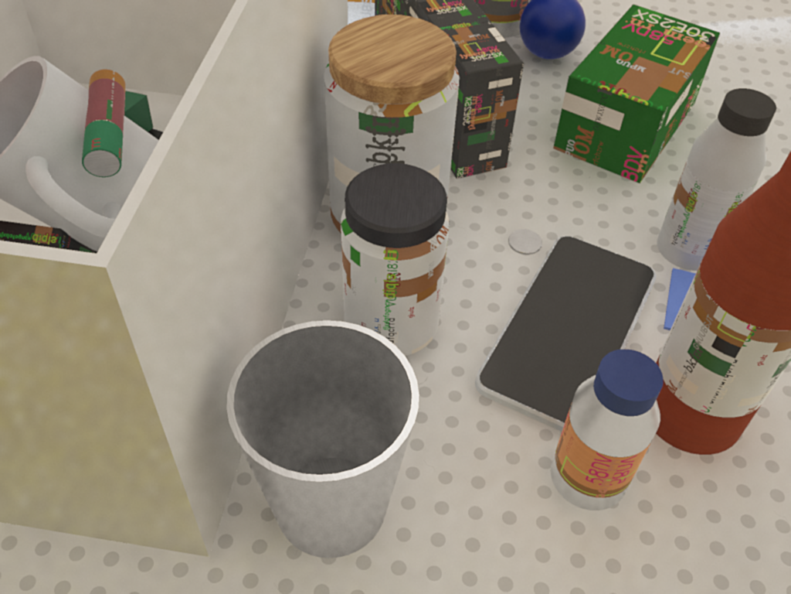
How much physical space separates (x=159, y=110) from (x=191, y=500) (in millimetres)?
384

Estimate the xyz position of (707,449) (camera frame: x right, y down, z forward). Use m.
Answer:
(0.177, 0.087, 0.466)

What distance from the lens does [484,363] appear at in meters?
0.50

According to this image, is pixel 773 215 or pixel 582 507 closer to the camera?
pixel 773 215

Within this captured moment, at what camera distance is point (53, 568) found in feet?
1.37

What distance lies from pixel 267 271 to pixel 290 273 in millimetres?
62

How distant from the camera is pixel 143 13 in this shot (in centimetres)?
62.2

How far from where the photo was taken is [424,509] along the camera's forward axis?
0.44 metres

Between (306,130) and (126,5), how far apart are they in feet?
0.70

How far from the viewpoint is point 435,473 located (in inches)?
18.02

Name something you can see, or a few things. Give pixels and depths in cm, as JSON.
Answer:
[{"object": "jar", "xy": [388, 100], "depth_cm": 47.1}, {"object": "box", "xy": [633, 91], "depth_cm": 58.4}]

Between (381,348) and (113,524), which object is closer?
(381,348)

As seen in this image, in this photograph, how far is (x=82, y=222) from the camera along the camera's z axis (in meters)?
0.39

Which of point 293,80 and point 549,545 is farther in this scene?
point 293,80

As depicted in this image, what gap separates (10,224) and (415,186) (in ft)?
0.72

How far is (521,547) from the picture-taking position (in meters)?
0.43

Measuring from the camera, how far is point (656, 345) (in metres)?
0.52

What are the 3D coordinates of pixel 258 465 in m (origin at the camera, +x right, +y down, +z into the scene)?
(-0.058, 0.071, 0.344)
